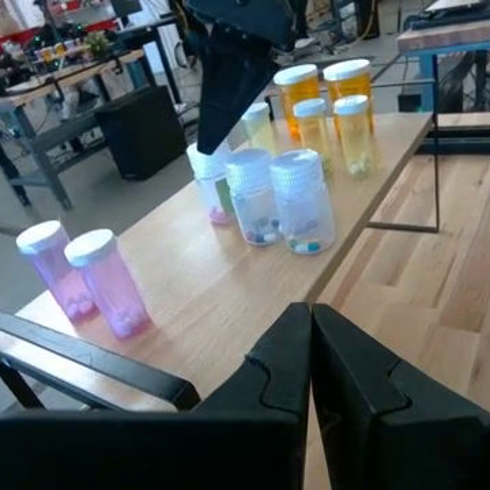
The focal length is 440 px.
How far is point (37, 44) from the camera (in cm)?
315.2
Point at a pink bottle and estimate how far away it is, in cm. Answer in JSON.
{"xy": [93, 256], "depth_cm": 22.9}
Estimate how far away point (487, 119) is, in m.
0.735
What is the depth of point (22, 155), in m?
3.254
